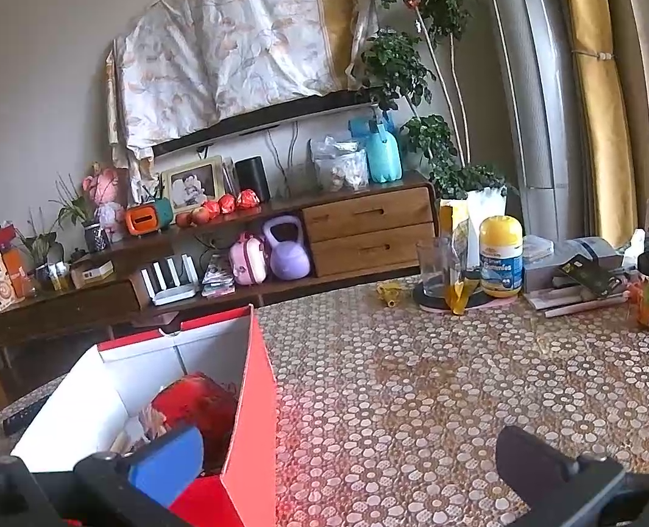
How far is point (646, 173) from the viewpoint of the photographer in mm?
1301

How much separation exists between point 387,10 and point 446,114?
1.657 feet

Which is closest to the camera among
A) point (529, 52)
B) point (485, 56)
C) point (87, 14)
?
point (529, 52)

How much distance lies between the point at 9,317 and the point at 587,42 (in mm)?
2880

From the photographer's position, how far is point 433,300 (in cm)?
63.6

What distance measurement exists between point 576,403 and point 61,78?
248.7cm

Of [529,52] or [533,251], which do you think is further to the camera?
[529,52]

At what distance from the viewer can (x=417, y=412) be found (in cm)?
41.1

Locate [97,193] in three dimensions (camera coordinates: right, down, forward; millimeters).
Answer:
(-1104, -368, 2012)

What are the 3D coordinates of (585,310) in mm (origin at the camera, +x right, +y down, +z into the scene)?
(334, 52, 513)

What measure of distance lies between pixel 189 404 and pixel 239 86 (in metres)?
1.677

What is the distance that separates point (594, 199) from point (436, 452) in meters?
1.472

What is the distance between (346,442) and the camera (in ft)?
1.289

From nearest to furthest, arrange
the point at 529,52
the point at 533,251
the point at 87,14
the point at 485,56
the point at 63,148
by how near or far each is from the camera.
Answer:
the point at 533,251 → the point at 529,52 → the point at 485,56 → the point at 87,14 → the point at 63,148

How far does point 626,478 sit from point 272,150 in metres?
2.066

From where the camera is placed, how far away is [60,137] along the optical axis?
6.619 ft

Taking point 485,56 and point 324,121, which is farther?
point 324,121

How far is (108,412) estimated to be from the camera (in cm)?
46.7

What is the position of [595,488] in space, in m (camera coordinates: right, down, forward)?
(0.049, 0.040, 0.064)

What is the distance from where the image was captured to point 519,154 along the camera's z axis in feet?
5.417

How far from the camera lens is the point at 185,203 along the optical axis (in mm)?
2079

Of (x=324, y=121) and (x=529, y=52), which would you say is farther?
(x=324, y=121)

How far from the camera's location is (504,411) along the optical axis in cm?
37.8
